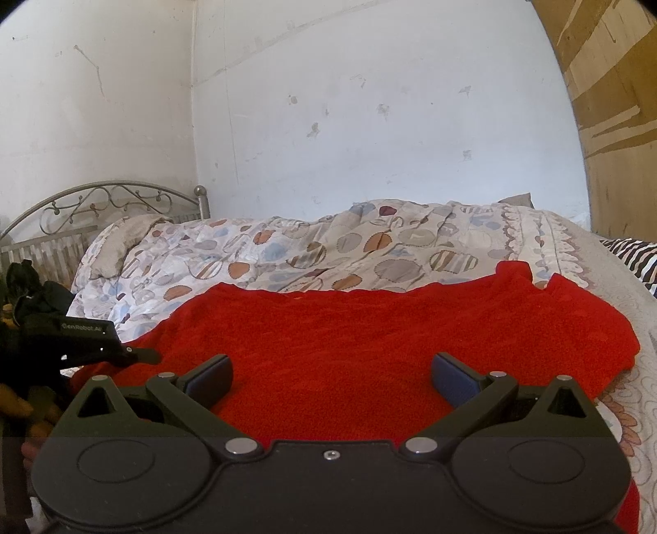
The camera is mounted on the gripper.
What's the camera's distance to the pillow located at (119, 242)? [meters] Leave out the unit.

0.88

From this vantage point, how far off is point (523, 162)? [meters] Leave out the unit.

1.13

what depth is the white wall located at (370, 103) at
[meters] Leave out the unit.

1.37

what's the real distance the metal headboard located at (103, 201) to point (523, 162)
[meters] Leave out the unit.

2.14

what is distance of point (125, 184) to the camera
[meters] Leave out the unit.

1.40

Could you estimate how far the metal headboard located at (103, 201) is from the camera? [meters] Leave out the unit.

1.28

Is the patterned quilt located at (329, 247) farther from the camera than point (437, 37), or is it the other way around?

point (437, 37)

Which one's further back, point (158, 399) or point (203, 168)?

point (203, 168)

